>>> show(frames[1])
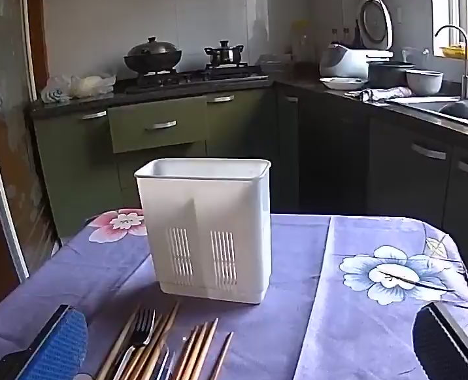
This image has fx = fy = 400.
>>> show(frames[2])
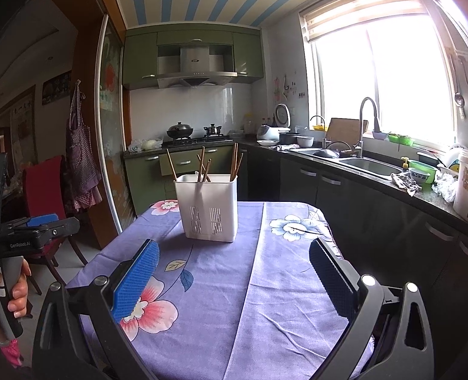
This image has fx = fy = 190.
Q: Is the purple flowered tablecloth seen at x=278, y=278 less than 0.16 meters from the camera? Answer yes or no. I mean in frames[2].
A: no
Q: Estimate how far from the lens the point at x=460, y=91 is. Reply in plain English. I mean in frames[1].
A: Roughly 1.42 meters from the viewpoint.
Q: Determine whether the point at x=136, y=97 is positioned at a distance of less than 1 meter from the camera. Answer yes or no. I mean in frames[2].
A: no
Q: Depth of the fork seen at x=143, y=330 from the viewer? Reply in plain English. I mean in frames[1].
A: Around 0.42 meters.
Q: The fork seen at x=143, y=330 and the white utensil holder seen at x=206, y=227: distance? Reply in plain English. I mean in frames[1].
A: I get 0.14 meters.
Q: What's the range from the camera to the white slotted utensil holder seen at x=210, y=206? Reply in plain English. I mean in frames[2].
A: I'd estimate 0.42 meters.
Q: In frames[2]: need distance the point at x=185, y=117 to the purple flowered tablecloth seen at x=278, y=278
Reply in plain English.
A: 2.42 meters
